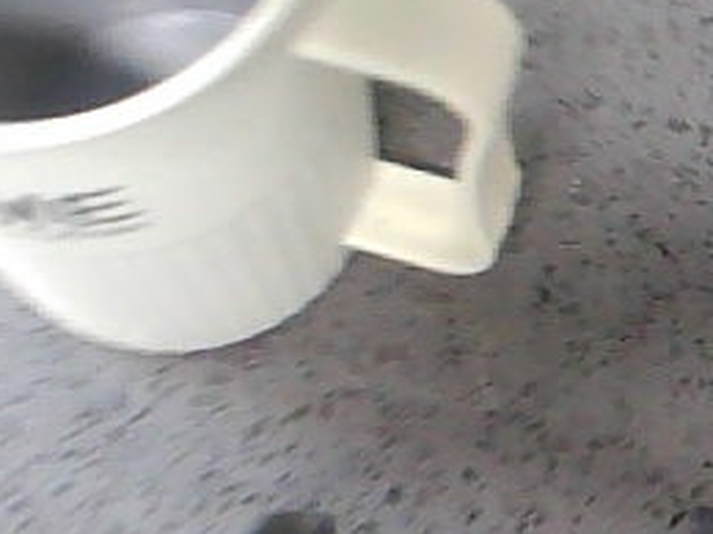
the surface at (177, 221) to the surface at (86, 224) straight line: 0.013 meters
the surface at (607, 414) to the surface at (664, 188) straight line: 0.048 meters
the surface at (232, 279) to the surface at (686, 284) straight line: 0.088 meters
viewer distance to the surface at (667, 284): 0.257 meters
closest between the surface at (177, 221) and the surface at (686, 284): the surface at (177, 221)
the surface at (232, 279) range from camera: 0.231 meters
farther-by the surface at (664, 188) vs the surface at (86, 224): 0.065 meters
